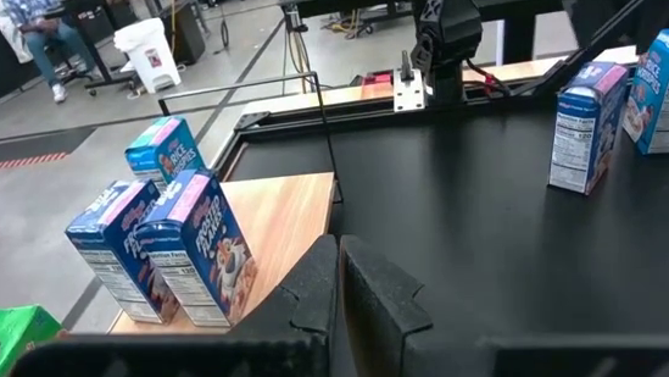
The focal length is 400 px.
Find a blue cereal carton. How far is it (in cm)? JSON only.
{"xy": [189, 233], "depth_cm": 28.7}
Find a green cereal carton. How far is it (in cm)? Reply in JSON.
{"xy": [15, 327], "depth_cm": 23.4}
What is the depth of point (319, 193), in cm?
46.5
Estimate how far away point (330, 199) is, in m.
0.459
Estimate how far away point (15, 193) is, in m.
2.706
